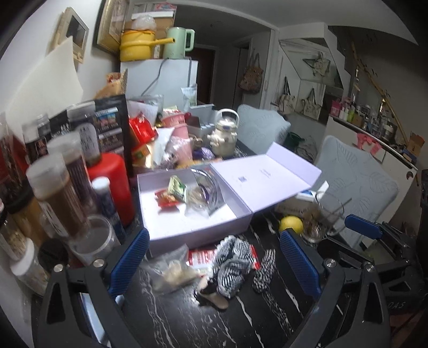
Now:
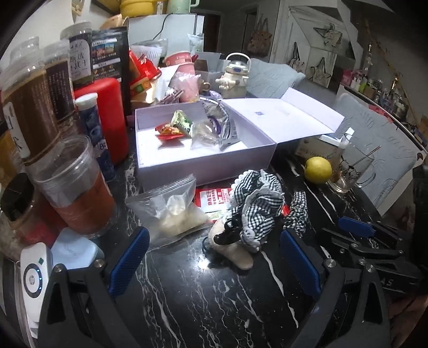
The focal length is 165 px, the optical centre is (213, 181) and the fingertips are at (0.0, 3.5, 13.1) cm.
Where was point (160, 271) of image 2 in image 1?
[165, 309]
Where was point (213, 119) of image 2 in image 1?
[202, 187]
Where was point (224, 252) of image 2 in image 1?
[208, 297]
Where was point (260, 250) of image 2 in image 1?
[234, 295]
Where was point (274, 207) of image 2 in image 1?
[242, 270]
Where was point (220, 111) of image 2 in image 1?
[208, 182]
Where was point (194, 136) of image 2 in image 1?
[188, 202]
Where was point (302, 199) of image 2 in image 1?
[271, 256]
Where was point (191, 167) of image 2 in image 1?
[185, 237]
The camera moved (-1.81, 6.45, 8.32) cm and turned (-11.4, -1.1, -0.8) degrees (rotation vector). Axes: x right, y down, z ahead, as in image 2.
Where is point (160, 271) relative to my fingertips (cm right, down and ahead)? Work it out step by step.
Match in image 1: (165, 309)
Lens distortion: too large to triangulate
Estimated depth ≈ 15.9 cm
Right of the camera ≈ -5.9 cm
Down from the camera ≈ 10.3 cm
Offset = (right, down, depth) - fingertips = (-5.9, 10.3, 15.9) - (0.0, 3.5, 13.1) = (-5.9, 6.8, 2.8) cm
Would closing now pinch that exact spot? no
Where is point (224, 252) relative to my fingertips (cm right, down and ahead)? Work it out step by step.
Match in image 1: (208, 297)
Lens distortion: too large to triangulate
Estimated depth ≈ 16.3 cm
Right of the camera ≈ 1.2 cm
Down from the camera ≈ 7.6 cm
Offset = (right, down, depth) - fingertips = (1.2, 7.6, 16.3) - (0.0, 3.5, 13.1) = (1.2, 4.1, 3.2) cm
Would closing now pinch that exact spot? no
